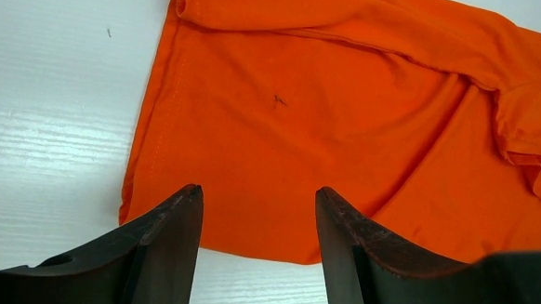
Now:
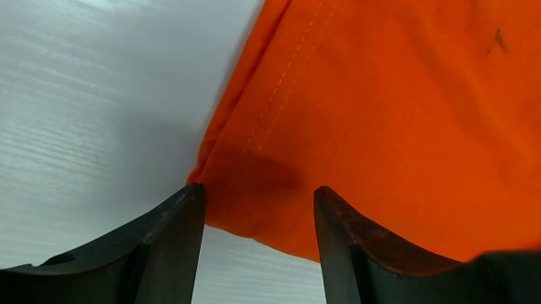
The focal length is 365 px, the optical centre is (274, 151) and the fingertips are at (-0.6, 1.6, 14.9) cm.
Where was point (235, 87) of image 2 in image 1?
[134, 155]
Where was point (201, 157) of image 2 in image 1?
[125, 195]
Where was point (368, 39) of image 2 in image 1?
[202, 116]
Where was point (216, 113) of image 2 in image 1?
[127, 170]
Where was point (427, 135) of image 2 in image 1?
[257, 159]
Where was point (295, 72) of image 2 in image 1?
[165, 140]
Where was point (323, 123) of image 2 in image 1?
[190, 164]
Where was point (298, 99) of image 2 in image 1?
[171, 154]
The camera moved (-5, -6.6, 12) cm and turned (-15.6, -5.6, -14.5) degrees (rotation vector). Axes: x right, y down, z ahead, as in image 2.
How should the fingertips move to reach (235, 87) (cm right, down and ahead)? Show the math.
Same point in image 1: (134, 155)
Lens distortion: small
With the camera's turn undone = (134, 155) rotated by (15.6, 5.6, 14.5) degrees = (184, 24)
Parallax in y = 24 - 87 = -63 px
Pixels from centre = 24 - 151 = -127 px
Depth = (focal length * move down - pixels from centre * move ahead) / parallax = (365 * (-6.6) - (-127) * 12) / (-63) = (-2409 - (-1524)) / (-63) = -885 / (-63) = 14.0 cm
Right of the camera = (x - centre x) * depth / focal length = (235 - 274) * 14.0 / 365 = -1.5 cm
Down from the camera = (y - centre y) * depth / focal length = (87 - 151) * 14.0 / 365 = -2.5 cm
From the fingertips = (right, down, depth) - fingertips = (-1.5, -2.5, 14.0) - (-0.6, 1.6, 14.9) = (-0.9, -4.1, -0.9) cm
Would closing now pinch that exact spot? no
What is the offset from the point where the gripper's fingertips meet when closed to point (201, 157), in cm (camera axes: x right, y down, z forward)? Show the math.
Same point in image 1: (125, 195)
Lens distortion: small
With the camera's turn undone = (125, 195) rotated by (15.6, 5.6, 14.5) degrees = (169, 62)
Parallax in y = 62 - 157 = -95 px
Pixels from centre = 62 - 151 = -89 px
Depth = (focal length * move down - pixels from centre * move ahead) / parallax = (365 * (-6.6) - (-89) * 12) / (-95) = (-2409 - (-1068)) / (-95) = -1341 / (-95) = 14.1 cm
Right of the camera = (x - centre x) * depth / focal length = (201 - 274) * 14.1 / 365 = -2.8 cm
Down from the camera = (y - centre y) * depth / focal length = (157 - 151) * 14.1 / 365 = 0.2 cm
From the fingertips = (right, down, depth) - fingertips = (-2.8, 0.2, 14.1) - (-0.6, 1.6, 14.9) = (-2.2, -1.4, -0.8) cm
Would closing now pinch that exact spot? maybe
